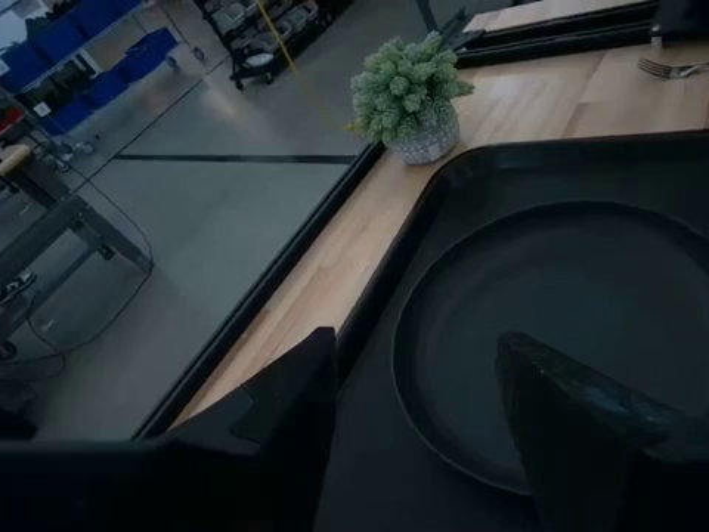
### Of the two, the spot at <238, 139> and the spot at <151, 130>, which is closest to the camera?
spot at <238, 139>

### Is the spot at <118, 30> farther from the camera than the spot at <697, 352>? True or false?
true

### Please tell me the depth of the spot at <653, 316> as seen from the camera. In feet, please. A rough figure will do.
1

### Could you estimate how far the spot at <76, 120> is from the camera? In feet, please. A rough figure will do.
18

